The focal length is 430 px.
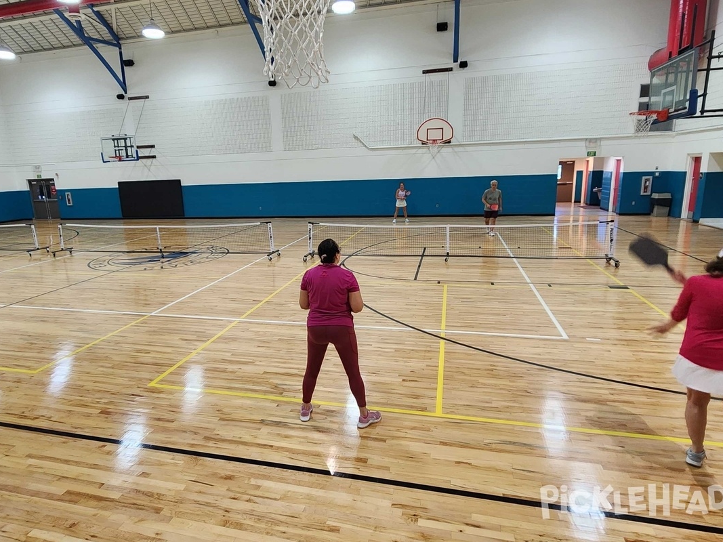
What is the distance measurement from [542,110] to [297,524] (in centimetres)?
2037

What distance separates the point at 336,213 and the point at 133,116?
491 inches

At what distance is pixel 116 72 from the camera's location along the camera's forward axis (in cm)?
2397

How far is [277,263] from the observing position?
39.7 feet

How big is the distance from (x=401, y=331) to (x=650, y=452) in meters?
3.67

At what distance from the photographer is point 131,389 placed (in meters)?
5.33

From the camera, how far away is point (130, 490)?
11.8 feet

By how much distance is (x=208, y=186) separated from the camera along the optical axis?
24.1 m

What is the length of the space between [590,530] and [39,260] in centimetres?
1583

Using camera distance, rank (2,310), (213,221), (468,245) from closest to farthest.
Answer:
(2,310), (468,245), (213,221)

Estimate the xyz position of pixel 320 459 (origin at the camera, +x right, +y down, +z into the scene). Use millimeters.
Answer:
(-364, 1673, 3859)

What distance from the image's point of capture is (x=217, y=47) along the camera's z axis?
2237cm

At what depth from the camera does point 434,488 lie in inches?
136

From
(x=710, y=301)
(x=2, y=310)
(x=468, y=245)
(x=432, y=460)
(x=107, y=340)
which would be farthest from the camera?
(x=468, y=245)

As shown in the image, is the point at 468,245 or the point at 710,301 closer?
the point at 710,301

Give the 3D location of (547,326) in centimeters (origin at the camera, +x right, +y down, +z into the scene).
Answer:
(298, 89, 682)

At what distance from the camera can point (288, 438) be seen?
421 centimetres

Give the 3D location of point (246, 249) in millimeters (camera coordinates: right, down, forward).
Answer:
(-3789, -706, 14443)

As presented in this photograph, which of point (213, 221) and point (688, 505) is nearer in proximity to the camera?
point (688, 505)

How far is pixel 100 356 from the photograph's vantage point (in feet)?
20.8

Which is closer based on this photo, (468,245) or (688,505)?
(688,505)

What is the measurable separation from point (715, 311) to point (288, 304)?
666 centimetres

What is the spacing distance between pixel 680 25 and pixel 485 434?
19106 millimetres
